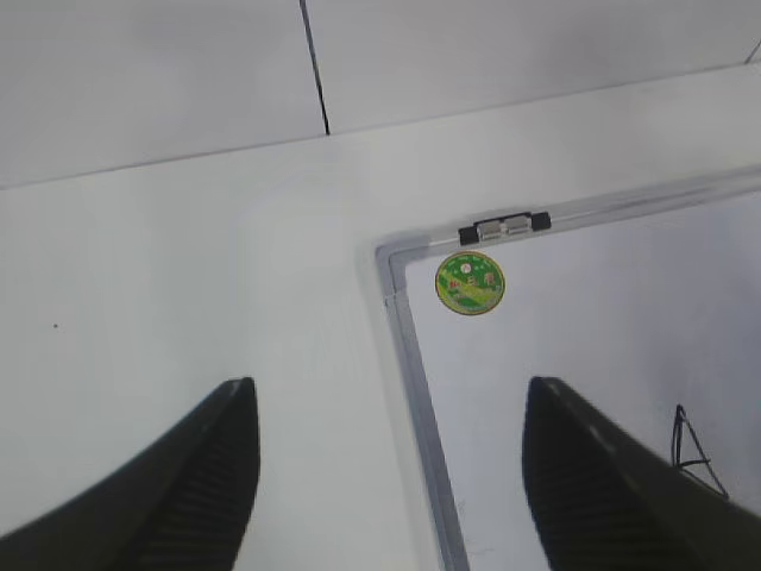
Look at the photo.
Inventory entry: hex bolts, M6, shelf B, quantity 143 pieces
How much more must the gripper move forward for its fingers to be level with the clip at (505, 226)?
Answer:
348 millimeters in the pointing direction.
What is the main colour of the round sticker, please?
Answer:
Mostly green.
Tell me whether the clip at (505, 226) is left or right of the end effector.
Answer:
From what I can see, right.
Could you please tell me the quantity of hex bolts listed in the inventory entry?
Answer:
The entry lists 143 pieces of hex bolts.
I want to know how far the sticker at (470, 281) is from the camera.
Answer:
It's 454 millimeters away.
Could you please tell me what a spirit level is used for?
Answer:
A spirit level is used to check whether a surface is perfectly horizontal or vertical.
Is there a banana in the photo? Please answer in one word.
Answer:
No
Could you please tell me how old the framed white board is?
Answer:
I'm sorry, but the photo can't show how old the board is.
